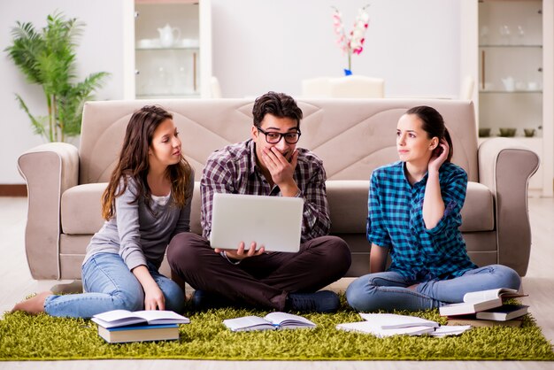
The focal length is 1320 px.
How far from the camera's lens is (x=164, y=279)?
4.16 metres

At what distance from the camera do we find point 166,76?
1083 cm

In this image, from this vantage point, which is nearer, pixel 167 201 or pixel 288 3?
pixel 167 201

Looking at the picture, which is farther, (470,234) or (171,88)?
(171,88)

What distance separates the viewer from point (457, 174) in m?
4.29

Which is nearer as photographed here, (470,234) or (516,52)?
(470,234)

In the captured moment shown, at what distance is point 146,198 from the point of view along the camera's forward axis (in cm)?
423

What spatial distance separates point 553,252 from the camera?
254 inches

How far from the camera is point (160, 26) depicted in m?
10.8

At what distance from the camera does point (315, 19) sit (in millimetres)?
11567

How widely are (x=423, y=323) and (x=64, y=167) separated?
1952 mm

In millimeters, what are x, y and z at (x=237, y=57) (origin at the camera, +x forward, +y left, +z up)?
(11606, 346, 1123)

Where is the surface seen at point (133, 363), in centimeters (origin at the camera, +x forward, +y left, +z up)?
(323, 35, -44)

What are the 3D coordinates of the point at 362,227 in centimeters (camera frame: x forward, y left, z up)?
(492, -32, -16)

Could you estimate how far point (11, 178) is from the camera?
11426 millimetres

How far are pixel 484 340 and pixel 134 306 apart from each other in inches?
42.1

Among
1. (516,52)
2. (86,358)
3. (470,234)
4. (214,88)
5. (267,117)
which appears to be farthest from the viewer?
(516,52)

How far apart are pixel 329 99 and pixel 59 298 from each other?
7.16 feet

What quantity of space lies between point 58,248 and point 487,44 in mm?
6835

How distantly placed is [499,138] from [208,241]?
1889mm

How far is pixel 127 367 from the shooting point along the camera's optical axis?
3170 millimetres

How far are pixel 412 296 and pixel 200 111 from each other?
6.27 ft

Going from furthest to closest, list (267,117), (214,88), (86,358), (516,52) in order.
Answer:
(516,52), (214,88), (267,117), (86,358)
